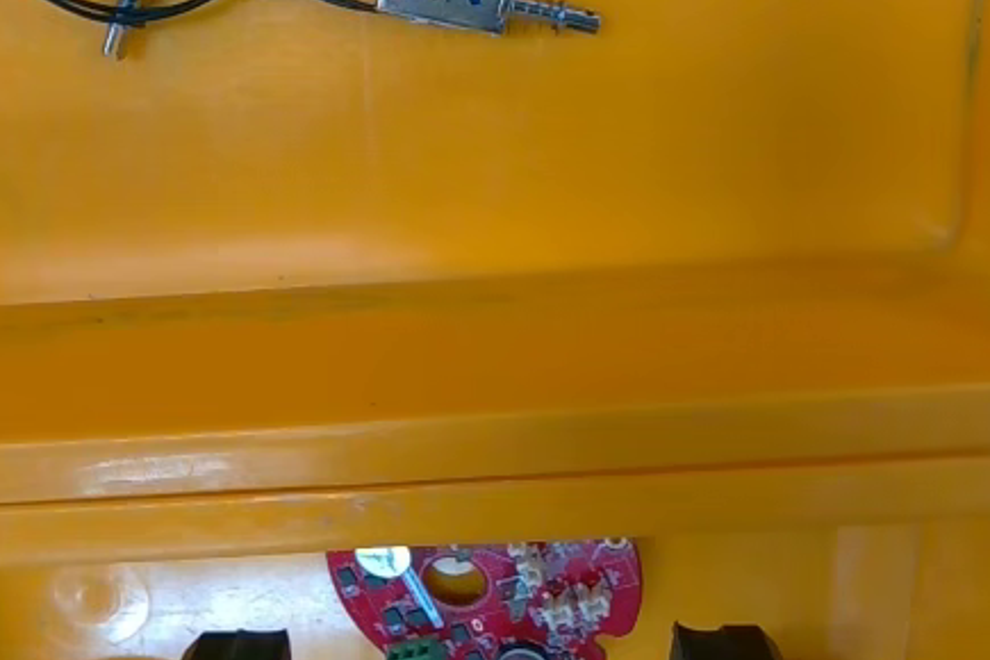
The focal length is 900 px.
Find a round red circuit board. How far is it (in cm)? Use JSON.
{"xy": [499, 599], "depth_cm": 26.0}
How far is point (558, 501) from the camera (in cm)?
18.7
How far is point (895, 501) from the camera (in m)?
0.19
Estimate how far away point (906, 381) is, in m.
0.18
